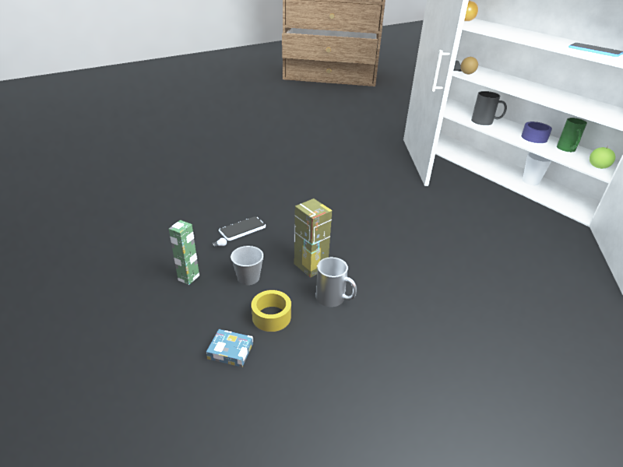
What distance separates the mug seen at column 332, row 286 from the camera? Answer: 3.8 ft.
The spot at pixel column 459, row 421 or the spot at pixel column 273, row 242: which one is farther away from the camera? Answer: The spot at pixel column 273, row 242.
What distance separates the box seen at column 184, row 251 from the camera? Answer: 3.9 ft.
How do the spot at pixel column 224, row 338 and the spot at pixel column 564, row 158 compare, which is closer to the camera? Answer: The spot at pixel column 224, row 338.
